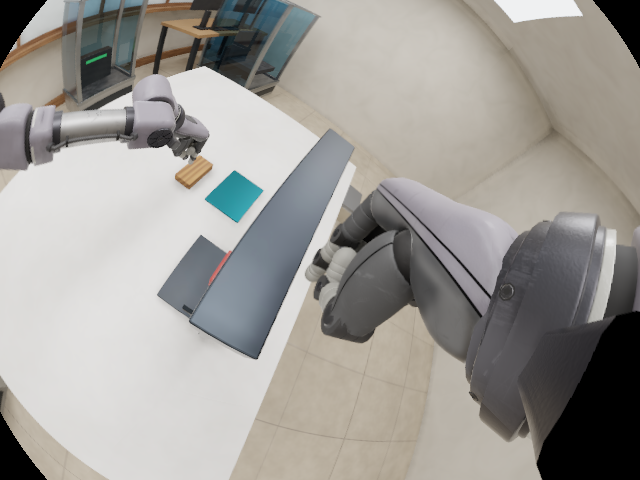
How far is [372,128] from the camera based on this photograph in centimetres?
311.3

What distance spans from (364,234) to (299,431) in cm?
166.7

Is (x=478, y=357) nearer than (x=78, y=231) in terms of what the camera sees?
Yes

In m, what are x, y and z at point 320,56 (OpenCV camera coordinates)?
(0.007, -2.722, 2.450)

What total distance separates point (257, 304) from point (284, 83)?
3843 millimetres

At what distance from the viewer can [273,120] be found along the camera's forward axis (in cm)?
102.1

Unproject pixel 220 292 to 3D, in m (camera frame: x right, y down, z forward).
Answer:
(-0.066, 0.035, 0.132)

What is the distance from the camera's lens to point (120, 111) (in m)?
0.170

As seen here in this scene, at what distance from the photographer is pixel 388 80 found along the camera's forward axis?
2460 mm

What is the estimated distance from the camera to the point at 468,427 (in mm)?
1185

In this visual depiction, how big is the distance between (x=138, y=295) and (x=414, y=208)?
62.4 centimetres

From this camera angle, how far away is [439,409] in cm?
159.3

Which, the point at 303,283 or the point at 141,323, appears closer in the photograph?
the point at 141,323

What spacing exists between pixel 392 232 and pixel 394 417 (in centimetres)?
233.2

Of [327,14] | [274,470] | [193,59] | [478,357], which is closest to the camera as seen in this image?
[478,357]

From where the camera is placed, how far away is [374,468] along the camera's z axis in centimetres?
115.3

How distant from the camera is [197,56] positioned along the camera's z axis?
2.280m

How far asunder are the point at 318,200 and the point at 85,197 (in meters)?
0.747

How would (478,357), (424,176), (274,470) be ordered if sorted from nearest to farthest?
(478,357), (274,470), (424,176)

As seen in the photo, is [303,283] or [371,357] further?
[371,357]

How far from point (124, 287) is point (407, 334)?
7.868 ft

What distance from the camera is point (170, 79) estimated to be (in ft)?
2.466

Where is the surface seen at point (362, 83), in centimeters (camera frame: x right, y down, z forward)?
(62.7, -230.9, 261.7)
